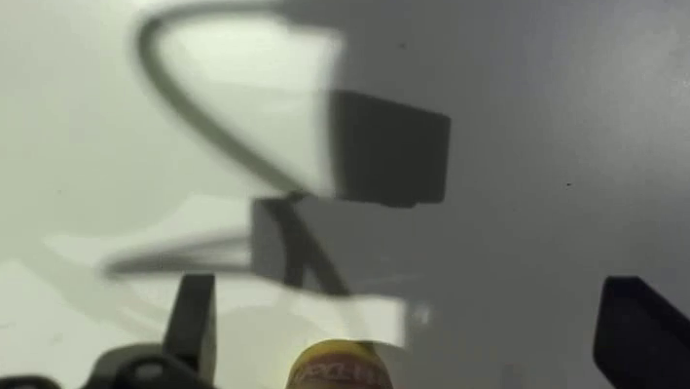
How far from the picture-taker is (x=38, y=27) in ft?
0.737

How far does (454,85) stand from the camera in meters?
0.230

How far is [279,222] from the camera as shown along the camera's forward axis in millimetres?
246

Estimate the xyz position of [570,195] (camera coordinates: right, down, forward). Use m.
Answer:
(0.073, 0.000, 0.242)

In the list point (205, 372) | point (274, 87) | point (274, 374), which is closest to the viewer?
point (205, 372)

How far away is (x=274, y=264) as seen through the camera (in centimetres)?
25.1

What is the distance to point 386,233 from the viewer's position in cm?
24.7

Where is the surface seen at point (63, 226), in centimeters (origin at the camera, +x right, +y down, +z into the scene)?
(-10.1, 1.1, 24.7)

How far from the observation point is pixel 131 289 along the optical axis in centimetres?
25.4

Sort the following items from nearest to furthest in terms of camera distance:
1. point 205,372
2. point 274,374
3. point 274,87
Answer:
point 205,372 < point 274,87 < point 274,374

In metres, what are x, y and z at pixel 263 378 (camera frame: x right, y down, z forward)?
(-0.031, 0.069, 0.266)

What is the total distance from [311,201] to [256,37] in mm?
58

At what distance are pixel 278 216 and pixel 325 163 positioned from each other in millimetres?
25

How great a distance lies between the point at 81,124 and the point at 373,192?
0.101m

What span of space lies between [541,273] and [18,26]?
0.633 feet

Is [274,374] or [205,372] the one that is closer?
[205,372]

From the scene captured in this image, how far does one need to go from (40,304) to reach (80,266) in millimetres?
24

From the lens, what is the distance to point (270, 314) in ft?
0.843

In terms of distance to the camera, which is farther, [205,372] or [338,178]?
[338,178]

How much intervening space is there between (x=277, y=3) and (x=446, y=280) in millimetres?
109

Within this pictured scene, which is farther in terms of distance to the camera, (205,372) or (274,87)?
(274,87)

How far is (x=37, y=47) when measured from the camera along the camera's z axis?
227 mm

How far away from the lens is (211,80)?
0.230m
